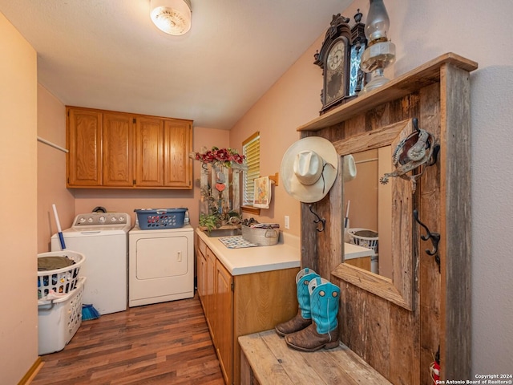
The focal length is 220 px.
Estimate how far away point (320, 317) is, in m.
1.15
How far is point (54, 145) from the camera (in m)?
2.39
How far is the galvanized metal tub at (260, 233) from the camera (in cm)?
191.0
